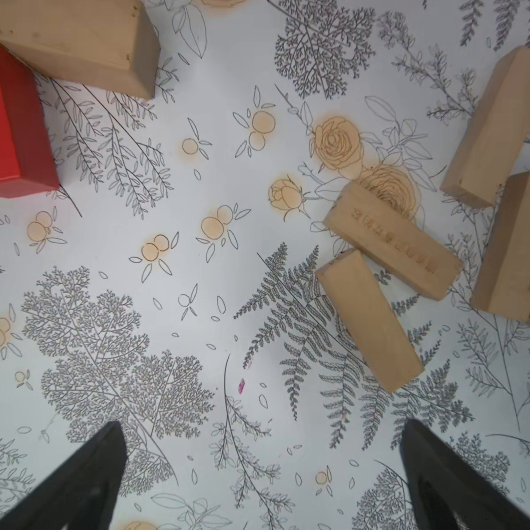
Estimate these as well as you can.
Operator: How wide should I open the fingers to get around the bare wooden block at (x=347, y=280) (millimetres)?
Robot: Approximately 26 mm.
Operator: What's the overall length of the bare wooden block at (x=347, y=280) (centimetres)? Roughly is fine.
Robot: It measures roughly 8 cm.
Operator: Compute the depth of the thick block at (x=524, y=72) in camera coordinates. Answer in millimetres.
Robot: It's 159 mm away.
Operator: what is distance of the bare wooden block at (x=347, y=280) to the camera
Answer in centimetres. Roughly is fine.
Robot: Roughly 16 cm from the viewpoint.
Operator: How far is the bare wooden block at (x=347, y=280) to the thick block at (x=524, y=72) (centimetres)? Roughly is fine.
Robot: It's about 14 cm.
